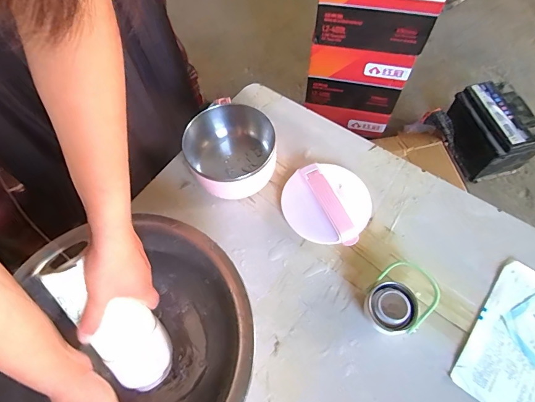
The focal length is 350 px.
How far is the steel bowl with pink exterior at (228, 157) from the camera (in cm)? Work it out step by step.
Opposite edges: (230, 103), (230, 199)
Actual size ≈ 16.2 cm
Apparent size = 199 − 103 = 96 px
Distance from the camera = focal length × actual size / apparent size = 350 × 16.2 / 96 = 59.1 cm
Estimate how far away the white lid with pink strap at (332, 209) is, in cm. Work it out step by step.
Opposite edges: (280, 204), (372, 204)
Actual size ≈ 15.1 cm
Apparent size = 372 − 280 = 92 px
Distance from the camera = focal length × actual size / apparent size = 350 × 15.1 / 92 = 57.4 cm
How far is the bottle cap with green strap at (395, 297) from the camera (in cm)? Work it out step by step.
Opposite edges: (425, 271), (376, 329)
Actual size ≈ 10.6 cm
Apparent size = √((425 − 376)² + (329 − 271)²) = 76 px
Distance from the camera = focal length × actual size / apparent size = 350 × 10.6 / 76 = 48.8 cm
